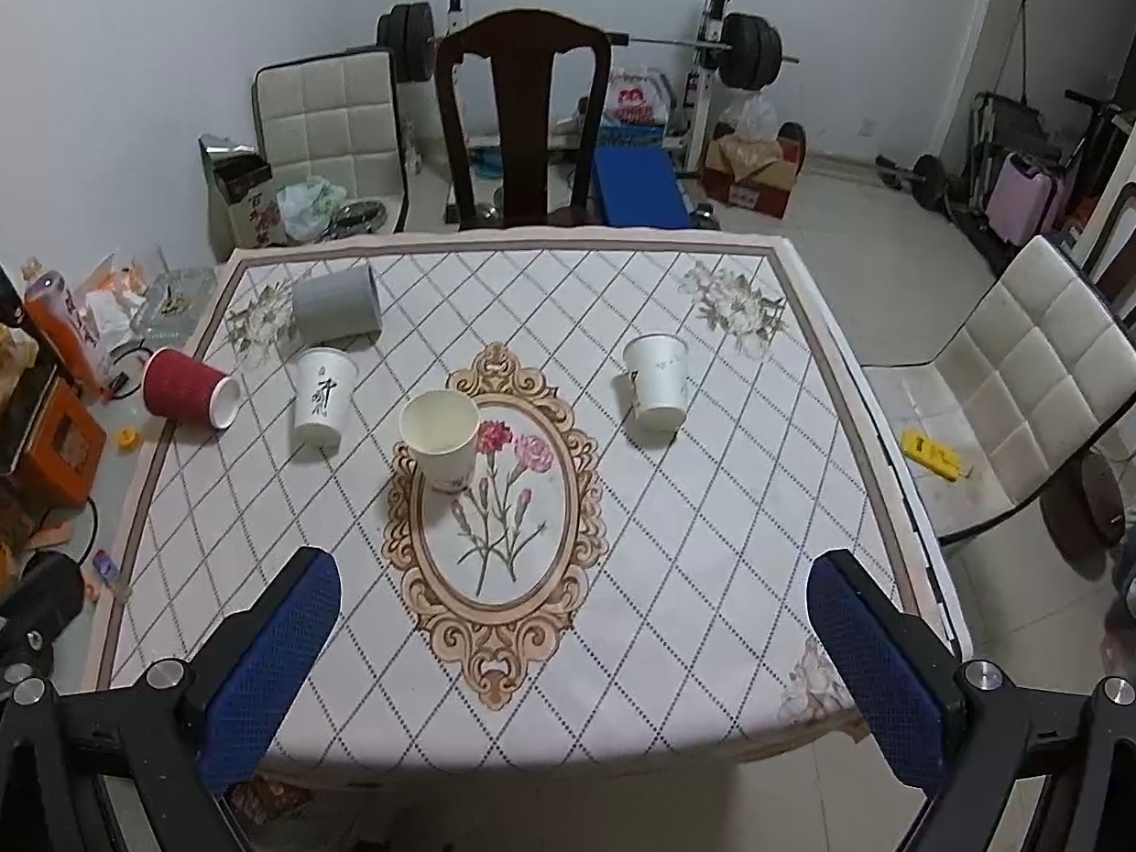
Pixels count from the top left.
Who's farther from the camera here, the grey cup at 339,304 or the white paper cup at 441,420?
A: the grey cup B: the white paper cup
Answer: A
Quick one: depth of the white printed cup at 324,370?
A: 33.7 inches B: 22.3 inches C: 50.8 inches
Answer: B
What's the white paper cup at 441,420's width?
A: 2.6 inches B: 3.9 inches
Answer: A
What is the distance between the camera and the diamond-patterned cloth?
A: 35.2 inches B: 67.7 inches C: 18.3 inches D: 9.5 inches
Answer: C
